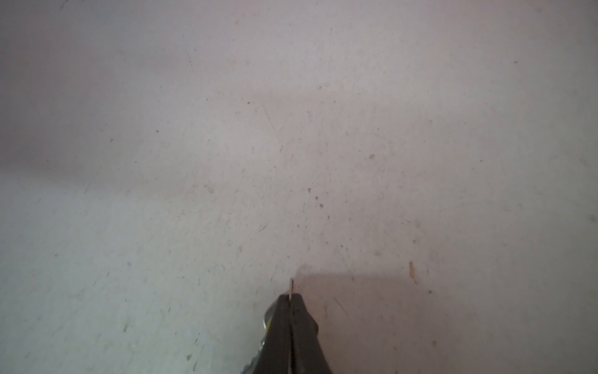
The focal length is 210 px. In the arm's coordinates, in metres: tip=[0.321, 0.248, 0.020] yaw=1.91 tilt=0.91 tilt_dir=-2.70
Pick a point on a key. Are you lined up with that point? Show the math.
Key: pixel (292, 286)
Spot straight below the gripper: (287, 304)
Error right in the image ≈ 0.003 m
Error up in the image ≈ 0.008 m
Image right, in the arm's axes = (cos(yaw), sin(yaw)) = (cos(1.91), sin(1.91)) = (-0.333, 0.943)
Image up, in the arm's axes = (-sin(yaw), cos(yaw)) = (-0.943, -0.333)
Move = error right * image right + error up * image up = 0.003 * (-0.333, 0.943) + 0.008 * (-0.943, -0.333) = (-0.009, 0.000) m
Goal = tip + move = (0.321, 0.248) + (-0.009, 0.000) = (0.312, 0.248) m
Length of the move = sqrt((-0.009)^2 + 0.000^2) = 0.009 m
Lined up (within 0.02 m)? 0.009 < 0.02, so yes
